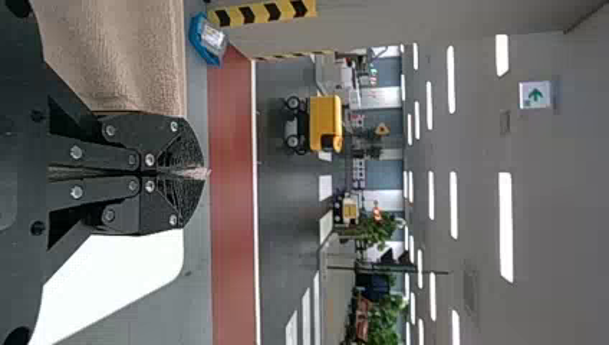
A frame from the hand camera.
Check which of the spot at x=445, y=190 and the spot at x=486, y=229 is farther from the camera. -> spot at x=445, y=190
distance camera the spot at x=275, y=191
I need it in feet. Roughly is fine. Number only. -> 12
Please verify whether the lens is less than 5ft from the spot at x=580, y=178. Answer yes or no. -> no
Say the depth of the spot at x=346, y=246. I need it in feet. Roughly is fine. Number only. -> 32
Give the 3D distance separating the spot at x=486, y=229 and the spot at x=480, y=158. I need it in feet. Roughly is fine. Number only. -> 3
what depth is the spot at x=480, y=158 at
I need it in feet. Roughly is fine. Number only. -> 15
Let me know the depth of the spot at x=309, y=189. I need it in feet. Roughly is fine. Number only. -> 19
